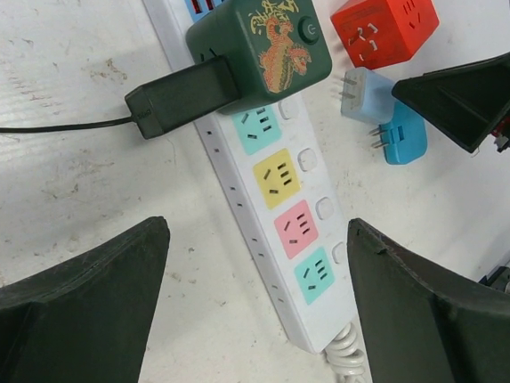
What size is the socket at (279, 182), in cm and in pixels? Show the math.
Actual size ≈ 3.4 cm
Edges: (269, 157), (286, 200)
Apparent size = √((286 - 269)² + (200 - 157)²) = 46 px
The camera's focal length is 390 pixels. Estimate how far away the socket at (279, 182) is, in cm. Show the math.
Distance = focal length · actual size / apparent size = 390 · 3.4 / 46 = 28.8 cm
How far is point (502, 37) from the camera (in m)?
0.545
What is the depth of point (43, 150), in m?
0.215
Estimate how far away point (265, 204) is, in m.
0.270
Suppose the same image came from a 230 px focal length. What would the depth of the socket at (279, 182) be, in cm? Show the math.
Distance = focal length · actual size / apparent size = 230 · 3.4 / 46 = 17.0 cm
